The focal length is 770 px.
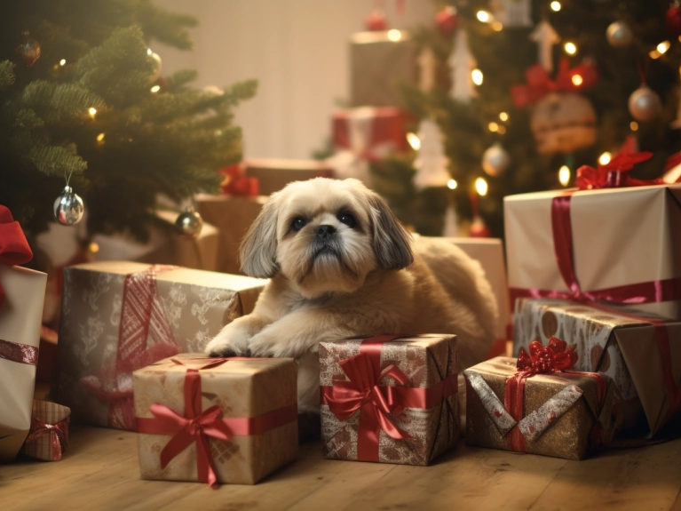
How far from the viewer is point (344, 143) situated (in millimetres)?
5811

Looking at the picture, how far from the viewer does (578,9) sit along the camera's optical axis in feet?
13.0

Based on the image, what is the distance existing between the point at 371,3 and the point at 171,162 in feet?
16.0

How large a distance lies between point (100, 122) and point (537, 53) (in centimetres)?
256

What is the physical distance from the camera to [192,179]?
286 centimetres

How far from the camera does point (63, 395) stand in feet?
8.66

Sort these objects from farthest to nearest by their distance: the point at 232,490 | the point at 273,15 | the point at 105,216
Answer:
1. the point at 273,15
2. the point at 105,216
3. the point at 232,490

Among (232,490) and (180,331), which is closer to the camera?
(232,490)

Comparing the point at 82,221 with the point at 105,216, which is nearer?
the point at 105,216

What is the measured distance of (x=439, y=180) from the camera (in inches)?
173

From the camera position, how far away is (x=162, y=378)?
1.97m

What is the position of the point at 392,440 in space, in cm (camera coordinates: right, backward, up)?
(14, -212, -50)

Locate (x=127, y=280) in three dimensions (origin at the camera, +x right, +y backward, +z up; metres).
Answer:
(-0.71, -2.55, -0.08)

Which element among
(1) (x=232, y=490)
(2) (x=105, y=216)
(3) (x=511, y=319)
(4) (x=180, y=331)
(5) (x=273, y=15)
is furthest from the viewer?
(5) (x=273, y=15)

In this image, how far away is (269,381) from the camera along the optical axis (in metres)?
2.00

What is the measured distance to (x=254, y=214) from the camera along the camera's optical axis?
12.3 feet

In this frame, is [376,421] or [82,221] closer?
[376,421]

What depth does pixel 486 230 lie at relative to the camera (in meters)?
4.25

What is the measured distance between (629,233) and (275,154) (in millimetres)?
4656

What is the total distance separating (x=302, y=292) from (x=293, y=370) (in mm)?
287

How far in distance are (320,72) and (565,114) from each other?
350 cm

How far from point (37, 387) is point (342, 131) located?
11.2ft

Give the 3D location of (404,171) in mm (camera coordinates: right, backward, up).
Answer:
(382, -4676, 501)
